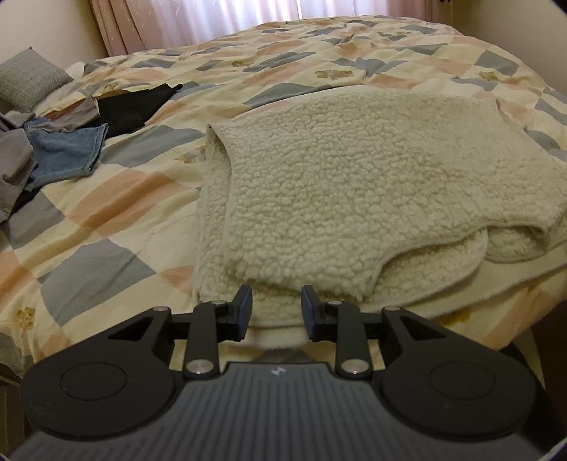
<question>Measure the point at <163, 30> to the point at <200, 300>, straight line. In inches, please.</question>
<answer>81.4 in</answer>
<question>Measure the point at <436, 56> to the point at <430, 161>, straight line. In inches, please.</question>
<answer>25.1 in</answer>
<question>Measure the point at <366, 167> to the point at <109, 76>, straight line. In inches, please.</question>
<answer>43.1 in</answer>
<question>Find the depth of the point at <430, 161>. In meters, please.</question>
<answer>0.219 m</answer>
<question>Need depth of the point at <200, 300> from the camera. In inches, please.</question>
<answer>7.8 in</answer>
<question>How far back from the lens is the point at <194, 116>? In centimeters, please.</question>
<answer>44.2 cm</answer>
